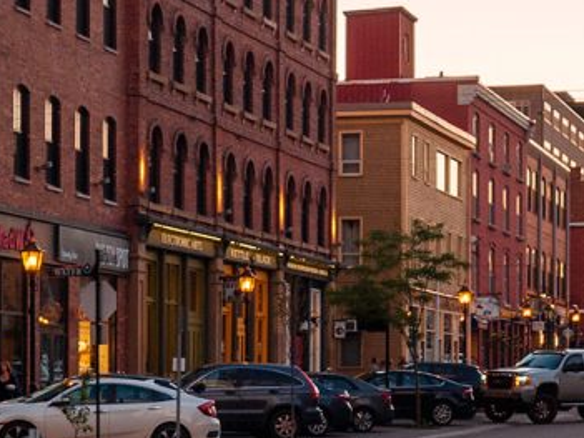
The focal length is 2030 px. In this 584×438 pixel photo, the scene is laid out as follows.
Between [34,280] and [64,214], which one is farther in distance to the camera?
[64,214]

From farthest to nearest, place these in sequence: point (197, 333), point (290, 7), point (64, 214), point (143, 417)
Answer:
point (290, 7) → point (197, 333) → point (64, 214) → point (143, 417)

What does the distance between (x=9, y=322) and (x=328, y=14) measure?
33083 millimetres

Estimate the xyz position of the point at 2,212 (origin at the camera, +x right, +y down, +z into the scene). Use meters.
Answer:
(-6.92, -0.16, 48.40)

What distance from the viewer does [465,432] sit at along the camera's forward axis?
5174 cm

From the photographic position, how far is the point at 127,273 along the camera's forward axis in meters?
56.2

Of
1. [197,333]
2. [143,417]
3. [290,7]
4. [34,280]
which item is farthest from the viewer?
[290,7]

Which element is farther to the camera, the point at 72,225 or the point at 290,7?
the point at 290,7

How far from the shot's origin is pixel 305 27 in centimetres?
7619

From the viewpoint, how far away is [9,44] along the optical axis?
4928 cm

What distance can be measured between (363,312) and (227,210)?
5.73 meters

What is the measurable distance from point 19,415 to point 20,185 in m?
14.4

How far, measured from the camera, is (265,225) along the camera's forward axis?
70735 mm

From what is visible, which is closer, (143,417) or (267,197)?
(143,417)

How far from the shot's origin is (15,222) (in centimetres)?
4929

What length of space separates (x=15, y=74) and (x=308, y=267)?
27.2m

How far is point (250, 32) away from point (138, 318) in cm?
1592

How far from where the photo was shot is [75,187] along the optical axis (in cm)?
5346

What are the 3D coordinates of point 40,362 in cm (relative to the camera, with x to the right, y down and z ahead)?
(-626, 357, 5063)

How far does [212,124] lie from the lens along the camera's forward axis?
211ft

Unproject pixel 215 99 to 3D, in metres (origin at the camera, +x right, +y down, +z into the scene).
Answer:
(-2.44, -3.81, 64.62)

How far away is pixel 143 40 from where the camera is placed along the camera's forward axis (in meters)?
57.8

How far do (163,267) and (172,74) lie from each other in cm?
595
